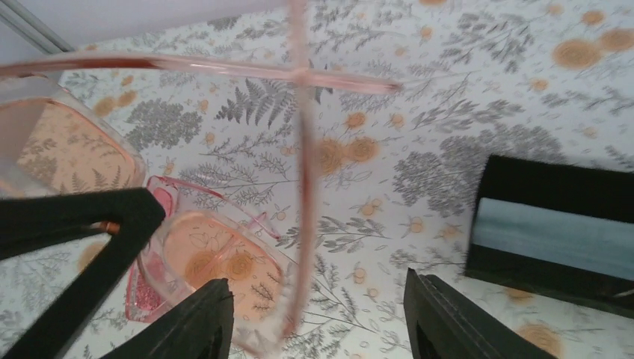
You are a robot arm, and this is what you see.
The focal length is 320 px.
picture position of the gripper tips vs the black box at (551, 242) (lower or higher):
lower
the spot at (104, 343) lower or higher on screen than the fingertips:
lower
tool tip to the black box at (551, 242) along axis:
14.7 centimeters
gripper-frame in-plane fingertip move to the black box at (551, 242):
18.4 centimeters to the right; 8.4 centimeters down
